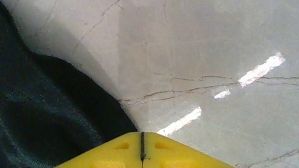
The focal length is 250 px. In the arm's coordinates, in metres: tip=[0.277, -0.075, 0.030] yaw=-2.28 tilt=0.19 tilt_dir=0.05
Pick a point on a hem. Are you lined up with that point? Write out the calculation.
Hem: at (55, 73)
Where the gripper would land: (148, 114)
Gap right in the image ≈ -0.040 m
Gap up in the image ≈ 0.020 m
Image right, in the arm's axes = (cos(yaw), sin(yaw)) = (cos(-2.28), sin(-2.28)) = (-0.651, -0.759)
Image up, in the arm's axes = (-sin(yaw), cos(yaw)) = (0.759, -0.651)
Move = gap right × image right + gap up × image up = -0.040 × (-0.651, -0.759) + 0.020 × (0.759, -0.651) = (0.041, 0.017) m
New position = tip + move = (0.277, -0.075) + (0.041, 0.017) = (0.318, -0.058) m
Length of the move = √(0.041² + 0.017²) = 0.044 m
Lined up (within 0.02 m)? 0.044 ≥ 0.02, so no
